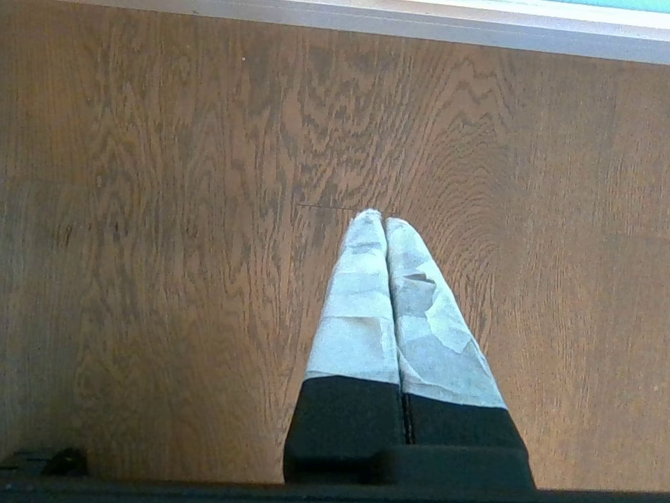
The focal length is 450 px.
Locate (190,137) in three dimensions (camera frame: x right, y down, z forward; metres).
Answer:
(-0.178, -0.140, 0.558)

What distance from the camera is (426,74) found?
0.554 meters

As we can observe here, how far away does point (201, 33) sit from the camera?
1.810 feet

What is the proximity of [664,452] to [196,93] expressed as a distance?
764 millimetres

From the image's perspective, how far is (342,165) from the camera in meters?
0.559

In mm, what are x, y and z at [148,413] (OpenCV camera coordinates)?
(-239, 207, 575)

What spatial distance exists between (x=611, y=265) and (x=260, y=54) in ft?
1.692

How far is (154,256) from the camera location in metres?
0.564

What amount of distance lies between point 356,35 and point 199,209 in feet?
0.947

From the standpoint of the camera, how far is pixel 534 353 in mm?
574

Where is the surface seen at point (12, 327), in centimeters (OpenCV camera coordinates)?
(-40.6, 9.7, 56.7)

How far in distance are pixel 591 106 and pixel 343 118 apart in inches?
12.23

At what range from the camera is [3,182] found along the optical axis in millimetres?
558

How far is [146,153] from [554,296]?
0.544 metres

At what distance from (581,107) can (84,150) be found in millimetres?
620

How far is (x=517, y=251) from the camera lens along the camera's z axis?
0.566m

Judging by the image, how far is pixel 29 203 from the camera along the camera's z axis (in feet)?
1.837

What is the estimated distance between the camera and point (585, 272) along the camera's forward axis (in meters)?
0.569
